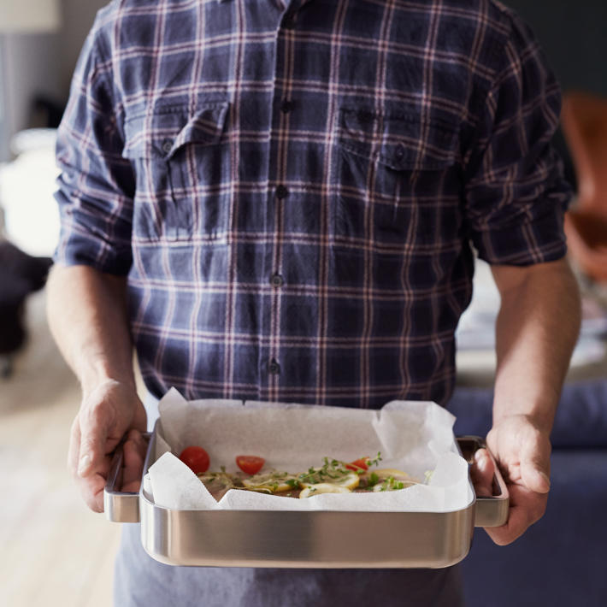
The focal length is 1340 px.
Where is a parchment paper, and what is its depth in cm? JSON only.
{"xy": [306, 448], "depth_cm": 139.1}
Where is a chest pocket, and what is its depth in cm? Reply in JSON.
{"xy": [180, 172], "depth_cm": 143.9}
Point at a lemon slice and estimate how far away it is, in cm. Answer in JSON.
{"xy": [339, 481], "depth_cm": 131.6}
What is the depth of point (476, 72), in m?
1.422
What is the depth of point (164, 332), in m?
1.467
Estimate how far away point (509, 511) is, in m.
1.246
